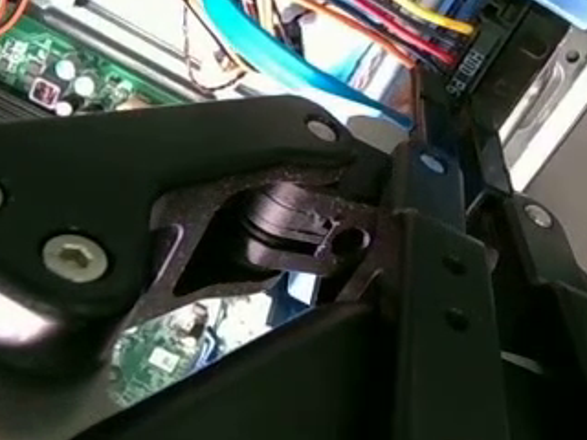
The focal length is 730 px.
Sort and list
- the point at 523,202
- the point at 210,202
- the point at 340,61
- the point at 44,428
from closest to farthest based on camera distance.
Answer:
the point at 44,428, the point at 210,202, the point at 523,202, the point at 340,61

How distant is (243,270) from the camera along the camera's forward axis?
0.116 metres

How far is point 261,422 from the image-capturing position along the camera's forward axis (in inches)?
2.84

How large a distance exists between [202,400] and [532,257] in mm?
60

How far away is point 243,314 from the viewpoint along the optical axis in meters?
0.365

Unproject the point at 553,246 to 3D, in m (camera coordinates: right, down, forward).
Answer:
(0.043, 0.005, 0.116)

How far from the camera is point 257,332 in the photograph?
1.216 feet

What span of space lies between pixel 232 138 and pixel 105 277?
0.033 m

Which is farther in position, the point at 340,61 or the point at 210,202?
the point at 340,61

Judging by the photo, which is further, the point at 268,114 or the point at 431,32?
the point at 431,32

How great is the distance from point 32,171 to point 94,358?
0.070 ft

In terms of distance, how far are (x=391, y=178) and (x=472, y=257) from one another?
2.5 cm

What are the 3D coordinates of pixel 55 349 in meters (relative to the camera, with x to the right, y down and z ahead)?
(-0.022, 0.012, 0.072)

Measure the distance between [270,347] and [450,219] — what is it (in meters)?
0.040

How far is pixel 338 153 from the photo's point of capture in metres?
0.110

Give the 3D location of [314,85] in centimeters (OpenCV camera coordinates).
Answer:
(0.5, -3.0, 15.9)

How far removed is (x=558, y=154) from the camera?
31.2 cm

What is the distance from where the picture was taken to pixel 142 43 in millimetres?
318

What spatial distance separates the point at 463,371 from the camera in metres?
0.076

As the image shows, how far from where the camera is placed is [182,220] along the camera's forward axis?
0.308 feet

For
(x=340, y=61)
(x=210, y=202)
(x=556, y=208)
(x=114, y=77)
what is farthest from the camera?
(x=114, y=77)

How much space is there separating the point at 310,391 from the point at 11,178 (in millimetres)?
38

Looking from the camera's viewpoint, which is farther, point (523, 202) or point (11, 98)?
point (11, 98)
